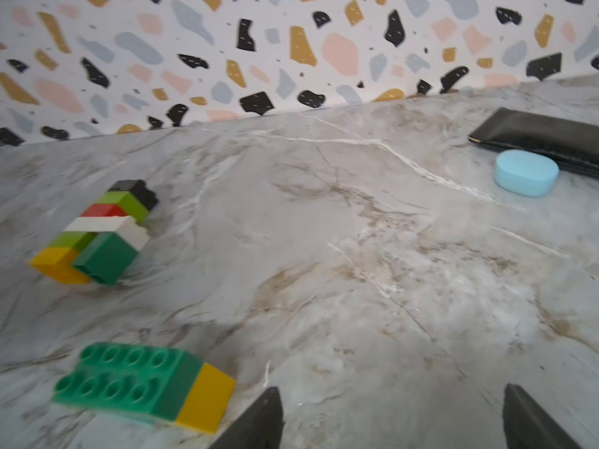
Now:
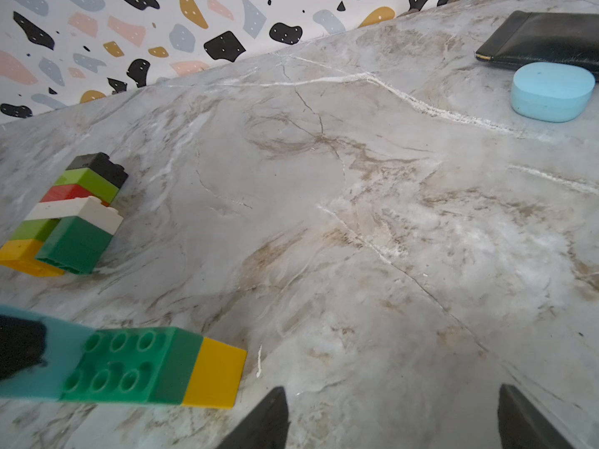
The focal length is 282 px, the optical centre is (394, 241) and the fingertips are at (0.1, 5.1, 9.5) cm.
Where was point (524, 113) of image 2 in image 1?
[504, 186]
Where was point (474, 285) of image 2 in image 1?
[457, 321]
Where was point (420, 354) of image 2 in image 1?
[409, 376]
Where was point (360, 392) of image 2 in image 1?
[355, 406]
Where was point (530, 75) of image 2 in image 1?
[509, 158]
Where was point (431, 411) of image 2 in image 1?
[416, 425]
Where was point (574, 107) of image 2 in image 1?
[543, 186]
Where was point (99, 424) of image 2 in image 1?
[108, 422]
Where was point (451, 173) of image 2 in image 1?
[443, 228]
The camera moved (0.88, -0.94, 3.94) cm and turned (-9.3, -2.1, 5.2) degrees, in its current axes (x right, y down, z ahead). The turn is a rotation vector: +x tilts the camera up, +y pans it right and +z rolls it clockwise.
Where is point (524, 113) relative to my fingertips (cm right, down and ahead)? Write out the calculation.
Match in image 1: (504, 186)
Lens distortion: small, but non-square pixels can throw off triangulation
Depth ≈ 23.7 cm
Right of the camera ≈ 11.0 cm
Down from the camera ≈ -10.0 cm
From the fingertips = (right, down, depth) - fingertips = (11.0, -10.0, 23.7) - (0.1, 5.1, 9.5) = (10.9, -15.1, 14.2) cm
If I closed now, would that point be between the fingertips? no
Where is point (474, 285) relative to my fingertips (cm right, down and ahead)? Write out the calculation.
Match in image 1: (457, 321)
Lens distortion: small, but non-square pixels can throw off triangulation
Depth ≈ 17.9 cm
Right of the camera = (x - centre x) · depth / focal length = (474 - 394) · 17.9 / 282 = 5.1 cm
Down from the camera = (y - centre y) · depth / focal length = (285 - 241) · 17.9 / 282 = 2.8 cm
From the fingertips = (right, down, depth) - fingertips = (5.1, 2.8, 17.9) - (0.1, 5.1, 9.5) = (5.0, -2.3, 8.4) cm
If I closed now, would that point be between the fingertips? no
